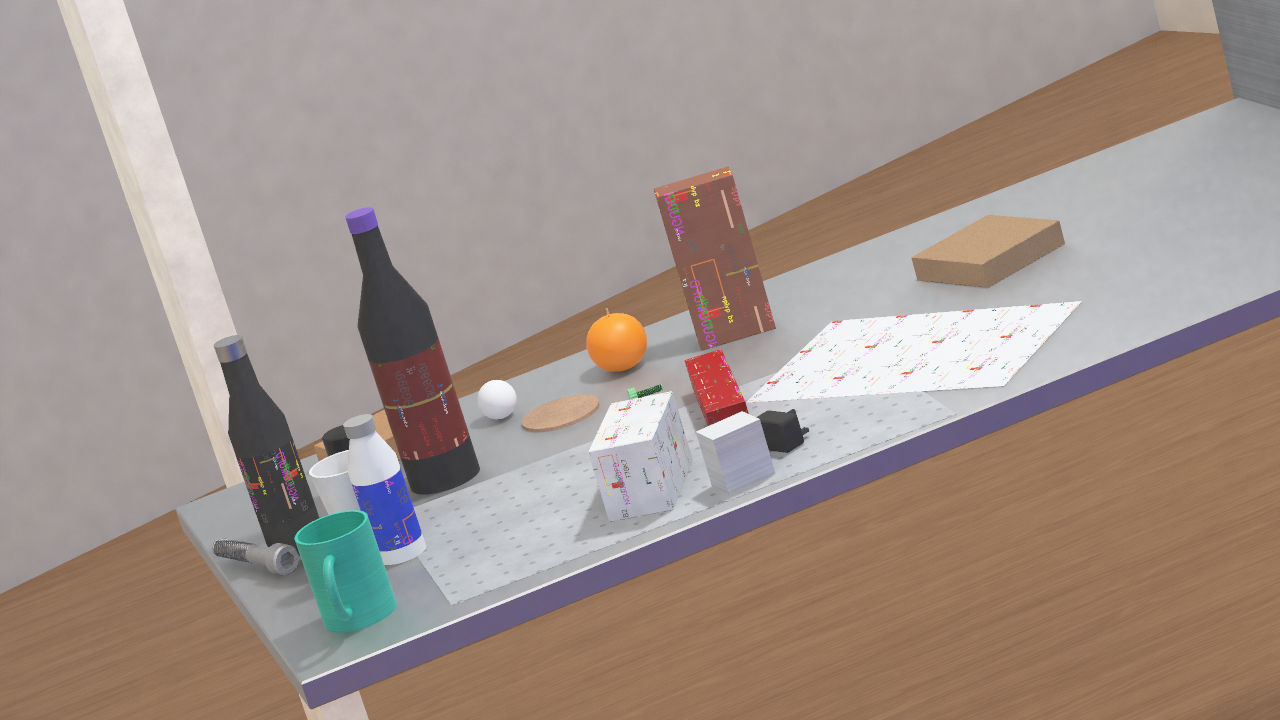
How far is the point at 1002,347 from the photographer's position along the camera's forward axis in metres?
3.25

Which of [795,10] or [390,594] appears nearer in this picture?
[390,594]

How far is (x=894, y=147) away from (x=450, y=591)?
4309 millimetres

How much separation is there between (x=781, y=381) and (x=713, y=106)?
144.02 inches

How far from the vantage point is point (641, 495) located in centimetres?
308.3

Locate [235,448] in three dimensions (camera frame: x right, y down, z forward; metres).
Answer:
(-0.408, 0.089, 3.229)

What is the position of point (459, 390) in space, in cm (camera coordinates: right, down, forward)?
(-37.0, 6.3, 656.3)

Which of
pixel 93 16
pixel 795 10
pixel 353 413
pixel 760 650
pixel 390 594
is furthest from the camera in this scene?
pixel 795 10

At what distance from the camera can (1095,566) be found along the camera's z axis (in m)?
4.91

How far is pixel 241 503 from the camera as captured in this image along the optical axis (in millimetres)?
3456

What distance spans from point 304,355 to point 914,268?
312.6 centimetres

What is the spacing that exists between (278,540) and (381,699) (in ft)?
6.49

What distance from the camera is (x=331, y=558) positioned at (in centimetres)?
298.9

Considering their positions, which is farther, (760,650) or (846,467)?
(760,650)

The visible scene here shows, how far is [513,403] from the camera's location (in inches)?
136.37

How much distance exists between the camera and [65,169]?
614.9cm

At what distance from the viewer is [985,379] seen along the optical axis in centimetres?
317.7
